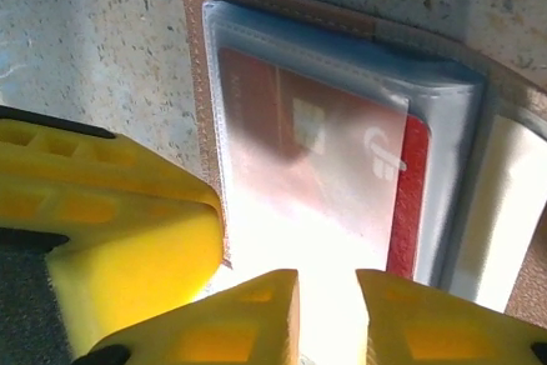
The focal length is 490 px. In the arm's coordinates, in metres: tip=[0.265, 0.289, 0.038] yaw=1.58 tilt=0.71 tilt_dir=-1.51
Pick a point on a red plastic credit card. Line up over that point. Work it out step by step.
Red plastic credit card: pixel (415, 181)
Going straight down, the gripper lands at: (376, 246)
Error right in the image ≈ 0.008 m
Error up in the image ≈ 0.020 m
Image right, in the arm's axes = (cos(yaw), sin(yaw)) = (cos(1.58), sin(1.58)) = (-0.009, 1.000)
Image up, in the arm's axes = (-sin(yaw), cos(yaw)) = (-1.000, -0.009)
Move = error right · image right + error up · image up = 0.008 · (-0.009, 1.000) + 0.020 · (-1.000, -0.009) = (-0.020, 0.008) m
Target = tip + move = (0.265, 0.289) + (-0.020, 0.008) = (0.245, 0.297) m
Distance to move = √((-0.020)² + 0.008²) = 0.022 m
Lined up before moving (within 0.02 m)? 0.022 ≥ 0.02, so no
